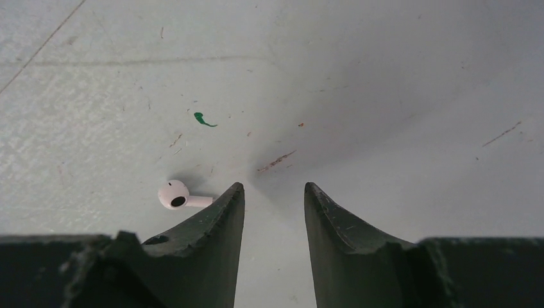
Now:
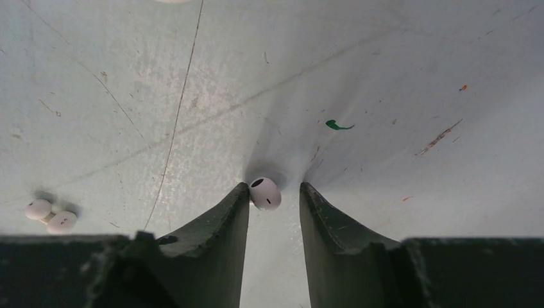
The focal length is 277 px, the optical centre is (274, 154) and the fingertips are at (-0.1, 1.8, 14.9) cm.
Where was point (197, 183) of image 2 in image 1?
[32, 132]
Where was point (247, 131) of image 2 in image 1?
[117, 93]
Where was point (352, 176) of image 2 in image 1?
[202, 174]
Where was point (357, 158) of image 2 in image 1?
[211, 157]
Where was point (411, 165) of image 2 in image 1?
[253, 179]
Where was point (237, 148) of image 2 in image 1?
[99, 107]
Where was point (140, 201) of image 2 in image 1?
out of view
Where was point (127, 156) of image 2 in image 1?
out of view
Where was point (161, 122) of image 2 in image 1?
[18, 42]
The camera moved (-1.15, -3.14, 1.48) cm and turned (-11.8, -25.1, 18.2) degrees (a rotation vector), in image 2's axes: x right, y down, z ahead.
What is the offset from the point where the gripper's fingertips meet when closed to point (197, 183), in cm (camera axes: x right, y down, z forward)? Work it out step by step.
Same point in image 1: (32, 132)
Lens distortion: small
Corrected for the turn = (32, 132) rotated by (11.8, 25.1, -18.2) degrees = (188, 129)
Disparity in y = 129 - 183 = -54 px
Pixels from centre = 129 - 154 = -25 px
Depth = (focal length * move down - pixels from centre * move ahead) / disparity = (277 * (-3.14) - (-25) * 1.48) / (-54) = (-869.78 - (-37)) / (-54) = -832.78 / (-54) = 15.4 cm
Right of the camera = (x - centre x) * depth / focal length = (197 - 274) * 15.4 / 277 = -4.3 cm
Down from the camera = (y - centre y) * depth / focal length = (183 - 154) * 15.4 / 277 = 1.6 cm
From the fingertips = (right, down, depth) - fingertips = (-4.3, 1.6, 15.4) - (-0.1, 1.8, 14.9) = (-4.2, -0.2, 0.5) cm
Would closing now pinch that exact spot? maybe
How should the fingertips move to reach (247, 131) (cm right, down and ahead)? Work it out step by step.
Same point in image 1: (117, 93)
Lens distortion: small
Corrected for the turn = (117, 93) rotated by (11.8, 25.1, -18.2) degrees = (229, 74)
Disparity in y = 74 - 131 = -57 px
Pixels from centre = 74 - 154 = -80 px
Depth = (focal length * move down - pixels from centre * move ahead) / disparity = (277 * (-3.14) - (-80) * 1.48) / (-57) = (-869.78 - (-118.4)) / (-57) = -751.38 / (-57) = 13.2 cm
Right of the camera = (x - centre x) * depth / focal length = (247 - 274) * 13.2 / 277 = -1.3 cm
Down from the camera = (y - centre y) * depth / focal length = (131 - 154) * 13.2 / 277 = -1.1 cm
From the fingertips = (right, down, depth) - fingertips = (-1.3, -1.1, 13.2) - (-0.1, 1.8, 14.9) = (-1.2, -2.9, -1.7) cm
Would closing now pinch that exact spot? no
